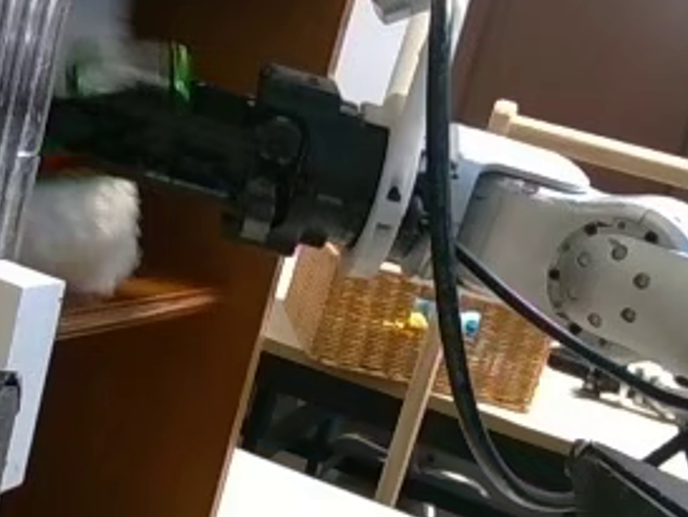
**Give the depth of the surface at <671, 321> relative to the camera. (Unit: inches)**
approximately 13.0 in

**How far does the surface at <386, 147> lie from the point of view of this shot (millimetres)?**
approximately 333 mm

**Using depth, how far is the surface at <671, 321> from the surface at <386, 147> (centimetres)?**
approximately 10.7 cm

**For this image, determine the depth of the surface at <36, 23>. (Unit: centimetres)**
approximately 24.5 cm

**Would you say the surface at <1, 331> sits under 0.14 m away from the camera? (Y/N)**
N

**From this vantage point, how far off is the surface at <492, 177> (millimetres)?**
approximately 361 mm

